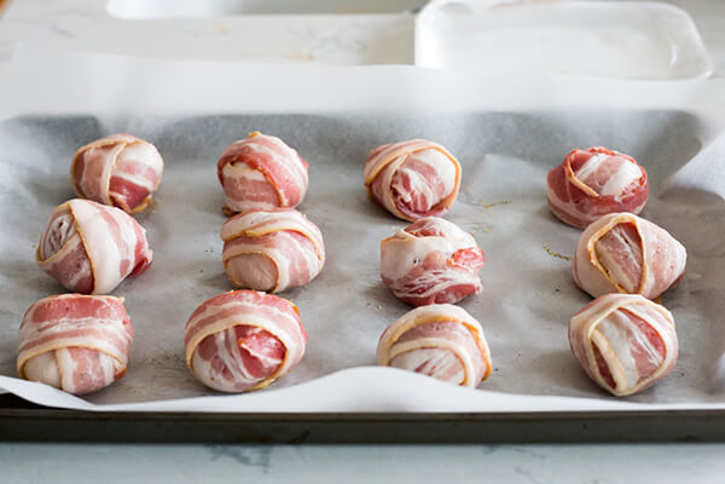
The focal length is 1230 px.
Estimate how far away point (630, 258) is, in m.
0.664
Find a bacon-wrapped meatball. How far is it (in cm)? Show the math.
Location: (243, 340)
Edge pixels: (186, 352), (303, 327)
Apparent span = sqrt((303 - 186)^2 + (352 - 327)^2) = 120 px
Actual span: about 6.0 cm
Depth = focal length * actual span / apparent span = 1230 * 6.0 / 120 = 61.5 cm
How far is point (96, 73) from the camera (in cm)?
79.5
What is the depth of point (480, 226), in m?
0.742
